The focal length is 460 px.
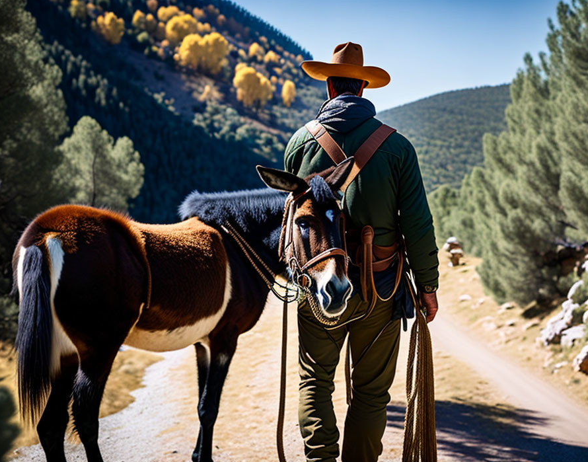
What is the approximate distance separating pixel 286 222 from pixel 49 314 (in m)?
1.33

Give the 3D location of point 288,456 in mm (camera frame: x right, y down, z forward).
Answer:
(-47, 1897, 3847)

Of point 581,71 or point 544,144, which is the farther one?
point 544,144

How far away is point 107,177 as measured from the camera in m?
16.2

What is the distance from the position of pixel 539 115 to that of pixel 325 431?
38.0ft

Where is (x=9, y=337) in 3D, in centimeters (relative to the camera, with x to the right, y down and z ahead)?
(-456, 170, 732)

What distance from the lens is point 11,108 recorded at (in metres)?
8.16

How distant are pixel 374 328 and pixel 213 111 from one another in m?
75.9

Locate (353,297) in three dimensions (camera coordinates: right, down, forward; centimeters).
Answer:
(32, 35, 245)

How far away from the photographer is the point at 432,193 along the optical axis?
33.0m

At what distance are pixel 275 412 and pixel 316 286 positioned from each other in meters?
3.80

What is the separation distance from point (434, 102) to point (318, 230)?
6455 centimetres

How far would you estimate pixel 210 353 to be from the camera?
3221mm

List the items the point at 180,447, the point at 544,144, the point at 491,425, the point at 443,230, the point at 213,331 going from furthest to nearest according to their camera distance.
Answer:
the point at 443,230
the point at 544,144
the point at 491,425
the point at 180,447
the point at 213,331

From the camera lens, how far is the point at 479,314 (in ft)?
40.1

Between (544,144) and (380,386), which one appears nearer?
(380,386)

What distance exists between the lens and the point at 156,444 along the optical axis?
13.7ft

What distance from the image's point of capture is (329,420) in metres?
2.43

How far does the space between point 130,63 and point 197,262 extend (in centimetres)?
8684

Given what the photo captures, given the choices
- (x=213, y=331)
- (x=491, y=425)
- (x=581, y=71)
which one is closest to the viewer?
(x=213, y=331)

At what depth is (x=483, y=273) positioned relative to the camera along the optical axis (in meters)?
12.0

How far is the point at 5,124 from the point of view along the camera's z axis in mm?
8210

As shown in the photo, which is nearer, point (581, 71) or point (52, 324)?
point (52, 324)
